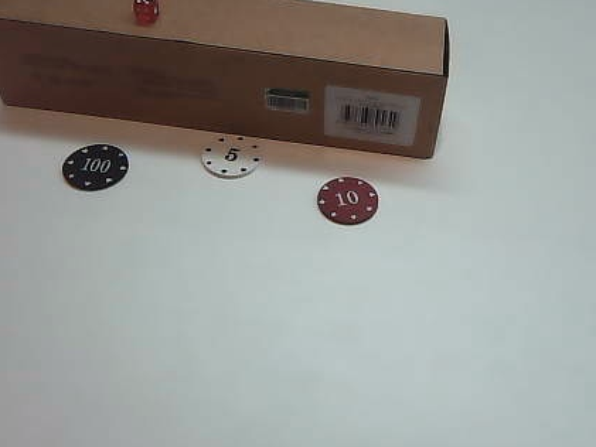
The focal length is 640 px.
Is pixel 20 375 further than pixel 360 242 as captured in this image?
No

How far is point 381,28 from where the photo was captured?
1.357ft

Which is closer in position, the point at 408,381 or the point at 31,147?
the point at 408,381

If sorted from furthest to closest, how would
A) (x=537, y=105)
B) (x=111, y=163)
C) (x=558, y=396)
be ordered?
(x=537, y=105) > (x=111, y=163) > (x=558, y=396)

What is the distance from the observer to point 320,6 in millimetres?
428

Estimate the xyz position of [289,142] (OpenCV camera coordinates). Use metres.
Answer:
(-0.005, -0.055, 0.441)

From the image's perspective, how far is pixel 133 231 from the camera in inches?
15.37

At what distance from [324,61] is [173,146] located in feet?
0.386

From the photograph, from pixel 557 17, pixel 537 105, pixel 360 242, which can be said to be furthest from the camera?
pixel 557 17

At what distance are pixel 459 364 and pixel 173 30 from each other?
26.0 centimetres

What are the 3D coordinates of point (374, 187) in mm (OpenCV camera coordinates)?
(49, -23, 413)

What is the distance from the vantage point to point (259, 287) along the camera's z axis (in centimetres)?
36.4

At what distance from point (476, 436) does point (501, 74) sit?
0.981 ft

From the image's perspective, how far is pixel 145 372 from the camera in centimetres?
33.1

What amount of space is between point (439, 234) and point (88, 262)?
204 mm

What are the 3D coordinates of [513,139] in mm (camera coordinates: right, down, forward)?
(152, -60, 444)

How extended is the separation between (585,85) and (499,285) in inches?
8.50

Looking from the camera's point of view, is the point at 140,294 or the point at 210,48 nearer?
the point at 140,294

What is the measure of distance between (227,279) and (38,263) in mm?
104

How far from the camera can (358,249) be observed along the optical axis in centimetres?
38.1

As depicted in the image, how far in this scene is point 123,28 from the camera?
0.407 metres

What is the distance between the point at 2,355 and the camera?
0.339 m

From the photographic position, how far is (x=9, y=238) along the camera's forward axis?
38.8 centimetres
